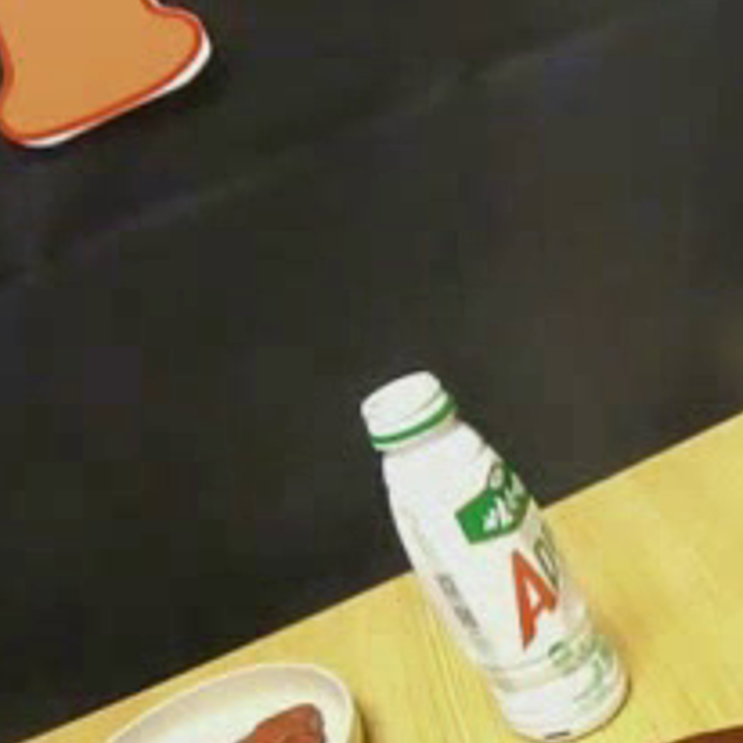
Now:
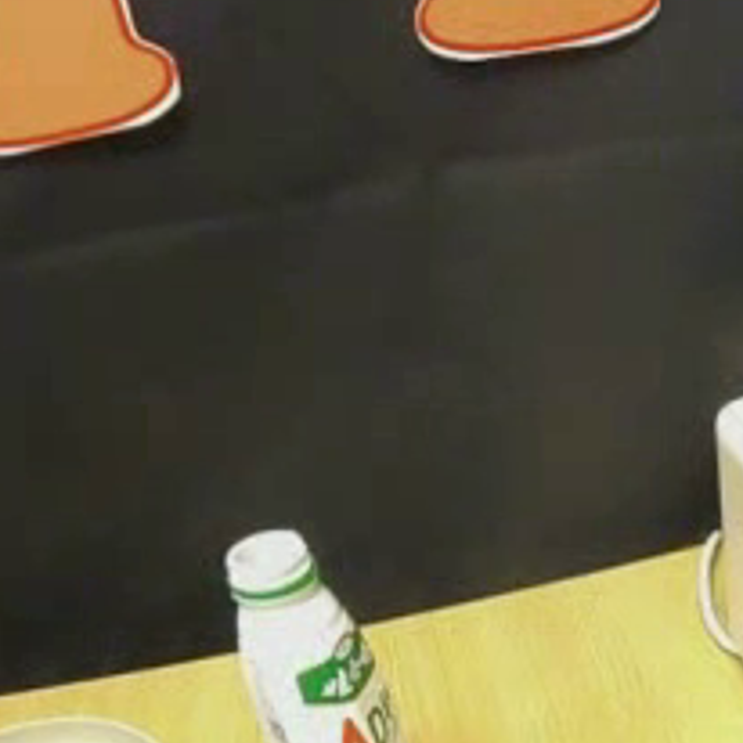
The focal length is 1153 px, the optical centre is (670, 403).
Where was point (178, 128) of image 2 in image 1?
[217, 81]
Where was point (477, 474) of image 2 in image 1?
[579, 355]
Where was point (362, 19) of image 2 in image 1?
out of view
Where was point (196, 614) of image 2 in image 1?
[340, 558]
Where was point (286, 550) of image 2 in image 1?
[420, 391]
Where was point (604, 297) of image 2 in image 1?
[661, 165]
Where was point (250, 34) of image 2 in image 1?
out of view
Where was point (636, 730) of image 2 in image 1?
out of view
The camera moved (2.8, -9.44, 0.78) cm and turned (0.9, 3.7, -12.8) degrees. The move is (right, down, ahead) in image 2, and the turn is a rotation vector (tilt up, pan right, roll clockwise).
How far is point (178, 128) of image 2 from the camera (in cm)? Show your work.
Same point in image 1: (217, 81)
Lens distortion: too large to triangulate
Depth by eye ≈ 65.8 cm
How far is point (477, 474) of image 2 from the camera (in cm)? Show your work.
Same point in image 1: (579, 355)
Lens distortion: too large to triangulate
Depth by eye ≈ 79.3 cm
